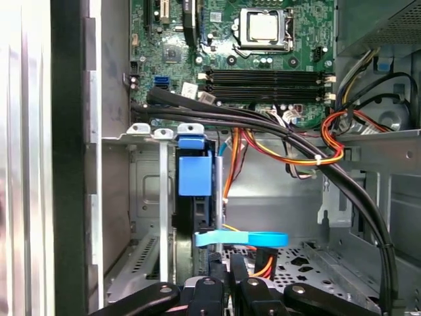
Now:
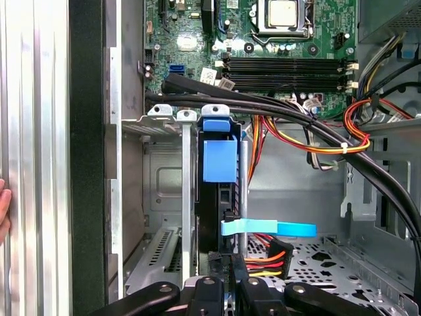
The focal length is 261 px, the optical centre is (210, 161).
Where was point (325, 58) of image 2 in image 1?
[304, 71]
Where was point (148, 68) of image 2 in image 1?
[133, 79]
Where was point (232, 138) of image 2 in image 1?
[207, 154]
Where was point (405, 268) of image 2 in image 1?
[376, 272]
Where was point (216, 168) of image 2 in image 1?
[191, 182]
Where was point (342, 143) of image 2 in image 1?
[316, 155]
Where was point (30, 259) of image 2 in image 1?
[18, 266]
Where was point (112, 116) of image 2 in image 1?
[92, 135]
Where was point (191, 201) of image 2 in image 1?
[169, 213]
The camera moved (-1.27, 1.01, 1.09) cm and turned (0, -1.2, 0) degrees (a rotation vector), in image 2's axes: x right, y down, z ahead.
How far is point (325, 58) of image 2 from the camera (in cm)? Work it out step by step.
Match in image 1: (304, 71)
Lens distortion: small
Without the rotation = (304, 71) rotated by (0, 1.2, 0) degrees = (310, 70)
Parallax in x = 310 - 325 = -15 px
Pixels from centre = 310 - 210 = 100 px
Depth = (focal length * move right - pixels from centre * move ahead) / parallax = (261 * (-1.27) - 100 * 1.09) / (-15) = (-331.47 - 109) / (-15) = -440.47 / (-15) = 29.4 cm
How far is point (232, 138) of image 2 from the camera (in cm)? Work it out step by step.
Match in image 1: (207, 154)
Lens distortion: small
Without the rotation = (207, 154) rotated by (0, 1.2, 0) degrees = (212, 154)
Parallax in x = 212 - 232 = -20 px
Pixels from centre = 212 - 210 = 2 px
Depth = (focal length * move right - pixels from centre * move ahead) / parallax = (261 * (-1.27) - 2 * 1.09) / (-20) = (-331.47 - 2.18) / (-20) = -333.65 / (-20) = 16.7 cm
